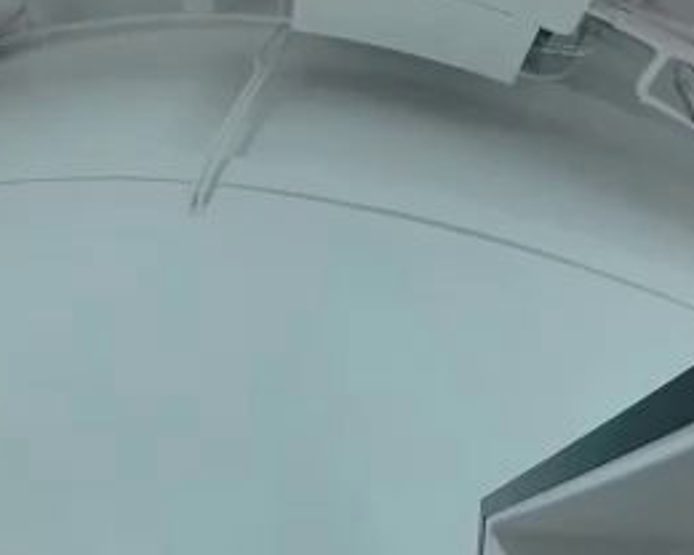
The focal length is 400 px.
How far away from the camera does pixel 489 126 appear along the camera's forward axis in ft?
5.699

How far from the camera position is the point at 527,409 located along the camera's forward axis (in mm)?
905

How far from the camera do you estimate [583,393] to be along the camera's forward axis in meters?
0.940

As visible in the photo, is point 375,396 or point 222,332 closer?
point 375,396

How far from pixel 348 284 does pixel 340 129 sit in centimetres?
74.1

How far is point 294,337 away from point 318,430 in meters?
0.251

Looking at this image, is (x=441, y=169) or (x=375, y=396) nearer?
(x=375, y=396)

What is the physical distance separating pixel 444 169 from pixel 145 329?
1083 millimetres

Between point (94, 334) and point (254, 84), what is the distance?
104.6 cm

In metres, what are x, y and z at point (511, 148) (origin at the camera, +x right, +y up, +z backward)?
(0.634, 0.563, -1.647)

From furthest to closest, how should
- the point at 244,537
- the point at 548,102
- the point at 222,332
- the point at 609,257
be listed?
the point at 548,102, the point at 609,257, the point at 222,332, the point at 244,537

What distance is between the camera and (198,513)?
76.3 centimetres

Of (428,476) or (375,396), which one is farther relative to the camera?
(375,396)

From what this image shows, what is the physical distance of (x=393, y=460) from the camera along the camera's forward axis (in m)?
0.825

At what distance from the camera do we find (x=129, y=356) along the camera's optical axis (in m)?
1.000

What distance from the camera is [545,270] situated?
121.8 cm

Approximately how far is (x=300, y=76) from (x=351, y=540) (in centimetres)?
183.7

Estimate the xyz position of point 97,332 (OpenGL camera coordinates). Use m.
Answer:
(-0.649, -0.099, -1.042)

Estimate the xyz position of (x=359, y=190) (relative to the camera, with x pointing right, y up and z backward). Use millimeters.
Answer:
(34, 278, -1381)

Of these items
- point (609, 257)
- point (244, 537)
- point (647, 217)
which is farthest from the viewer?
point (647, 217)

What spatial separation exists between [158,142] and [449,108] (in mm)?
1132

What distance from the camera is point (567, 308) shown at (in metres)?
1.128

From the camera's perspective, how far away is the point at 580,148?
1739 mm
